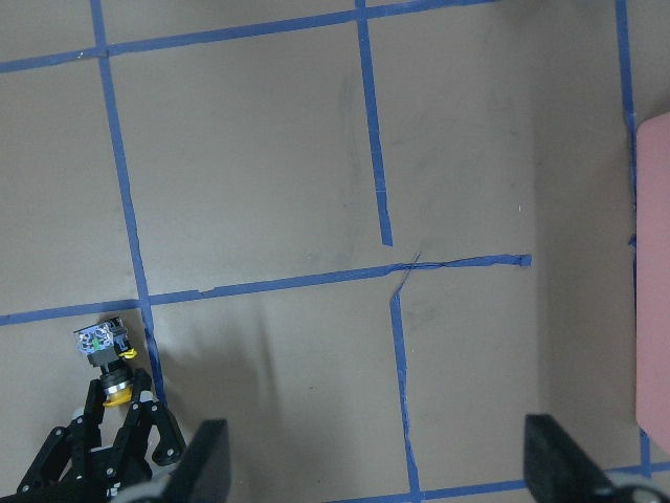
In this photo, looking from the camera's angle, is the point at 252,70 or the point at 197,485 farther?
the point at 252,70

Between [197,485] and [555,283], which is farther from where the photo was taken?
[555,283]

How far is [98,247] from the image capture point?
47.1 centimetres

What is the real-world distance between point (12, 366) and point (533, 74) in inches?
22.83

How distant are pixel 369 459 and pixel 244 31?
0.43 meters

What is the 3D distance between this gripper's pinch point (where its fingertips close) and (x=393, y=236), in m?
0.32

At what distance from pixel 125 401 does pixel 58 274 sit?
142 millimetres

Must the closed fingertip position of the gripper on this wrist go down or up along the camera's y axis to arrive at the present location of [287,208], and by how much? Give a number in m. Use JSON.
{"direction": "up", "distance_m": 0.101}

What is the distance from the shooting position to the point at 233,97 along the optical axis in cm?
45.3

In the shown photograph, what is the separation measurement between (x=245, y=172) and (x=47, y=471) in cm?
29.5

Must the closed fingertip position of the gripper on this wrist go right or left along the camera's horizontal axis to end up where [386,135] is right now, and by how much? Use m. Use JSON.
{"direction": "right", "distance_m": 0.035}

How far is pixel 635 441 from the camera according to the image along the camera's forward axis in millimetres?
486

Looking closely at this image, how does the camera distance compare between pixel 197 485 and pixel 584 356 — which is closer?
pixel 197 485

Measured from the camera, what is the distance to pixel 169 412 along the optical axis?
42.1 centimetres

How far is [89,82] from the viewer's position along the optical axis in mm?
453

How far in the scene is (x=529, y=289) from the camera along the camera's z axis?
1.542ft

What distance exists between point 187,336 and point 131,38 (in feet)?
0.94

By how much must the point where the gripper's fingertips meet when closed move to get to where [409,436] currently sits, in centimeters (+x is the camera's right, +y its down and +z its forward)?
(6.2, 12.6, 32.8)

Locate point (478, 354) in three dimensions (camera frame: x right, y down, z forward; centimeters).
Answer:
(14.0, 10.0, 47.8)

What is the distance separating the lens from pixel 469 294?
47.1 centimetres

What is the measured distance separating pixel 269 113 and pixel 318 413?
0.30 meters

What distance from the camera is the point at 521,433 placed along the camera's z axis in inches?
19.15

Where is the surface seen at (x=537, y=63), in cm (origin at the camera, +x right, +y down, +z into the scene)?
(18.5, -17.5, 44.6)

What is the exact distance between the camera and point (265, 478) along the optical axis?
495 millimetres

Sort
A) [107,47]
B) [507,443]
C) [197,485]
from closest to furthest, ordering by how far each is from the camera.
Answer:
1. [197,485]
2. [107,47]
3. [507,443]

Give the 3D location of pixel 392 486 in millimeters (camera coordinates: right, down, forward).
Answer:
(57, 237, 494)

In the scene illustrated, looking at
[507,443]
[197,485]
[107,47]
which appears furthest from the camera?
[507,443]
